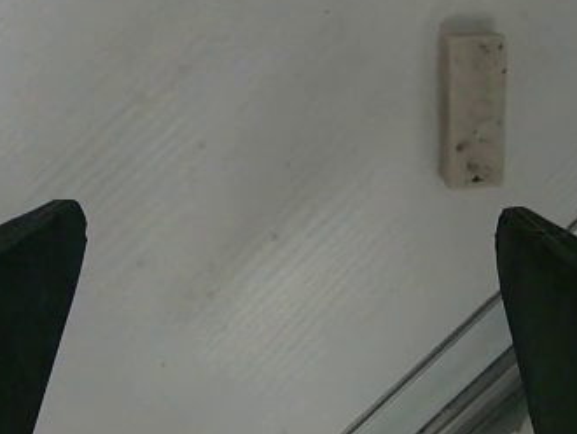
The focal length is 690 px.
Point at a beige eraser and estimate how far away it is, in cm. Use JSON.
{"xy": [474, 109], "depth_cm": 23.6}
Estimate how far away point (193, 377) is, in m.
0.25
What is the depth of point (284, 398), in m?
0.26
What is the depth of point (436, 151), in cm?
24.7
